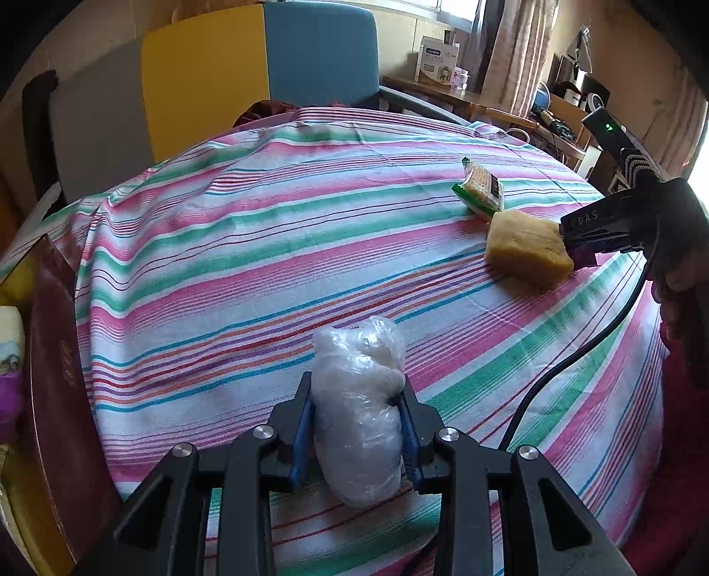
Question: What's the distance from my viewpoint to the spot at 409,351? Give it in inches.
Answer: Maybe 5.6 in.

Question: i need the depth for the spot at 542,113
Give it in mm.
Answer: Depth: 1008 mm.

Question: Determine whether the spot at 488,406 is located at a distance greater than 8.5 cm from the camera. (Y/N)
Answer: Y

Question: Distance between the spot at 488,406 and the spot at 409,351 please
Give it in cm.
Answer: roughly 5.3 cm

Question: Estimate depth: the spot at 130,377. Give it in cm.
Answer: Maybe 11.1 cm.

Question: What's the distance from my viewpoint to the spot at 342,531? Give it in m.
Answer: It's 0.083 m away.

